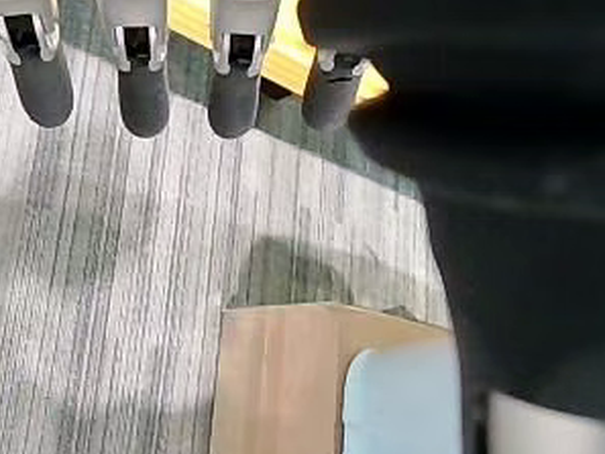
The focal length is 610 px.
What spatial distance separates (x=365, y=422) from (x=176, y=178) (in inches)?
11.95

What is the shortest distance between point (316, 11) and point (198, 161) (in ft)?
1.969

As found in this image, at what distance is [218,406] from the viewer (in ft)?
2.059

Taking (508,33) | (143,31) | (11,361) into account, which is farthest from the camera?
(11,361)

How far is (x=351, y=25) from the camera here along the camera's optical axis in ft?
0.216

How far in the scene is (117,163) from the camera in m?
0.595

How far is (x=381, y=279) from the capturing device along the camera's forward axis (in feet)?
2.744

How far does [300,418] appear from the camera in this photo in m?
0.619

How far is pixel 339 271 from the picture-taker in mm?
781

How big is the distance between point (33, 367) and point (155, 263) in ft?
0.508

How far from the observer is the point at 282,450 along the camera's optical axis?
24.63 inches

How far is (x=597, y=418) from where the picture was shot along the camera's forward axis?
0.066 m

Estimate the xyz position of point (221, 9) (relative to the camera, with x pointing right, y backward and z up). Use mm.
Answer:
(-19, -136, 49)

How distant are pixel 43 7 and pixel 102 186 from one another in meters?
0.486

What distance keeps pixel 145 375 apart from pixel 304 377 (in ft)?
0.527

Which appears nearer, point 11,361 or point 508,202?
point 508,202

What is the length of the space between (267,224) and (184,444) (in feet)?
0.843

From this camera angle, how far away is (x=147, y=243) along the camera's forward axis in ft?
1.988

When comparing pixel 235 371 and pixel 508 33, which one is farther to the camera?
pixel 235 371

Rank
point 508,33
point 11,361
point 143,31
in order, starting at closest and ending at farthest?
1. point 508,33
2. point 143,31
3. point 11,361

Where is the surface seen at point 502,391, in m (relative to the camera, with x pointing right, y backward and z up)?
(0.021, -0.072, -0.018)

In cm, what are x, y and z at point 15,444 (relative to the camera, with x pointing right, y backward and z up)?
(-25.0, -50.4, -19.0)
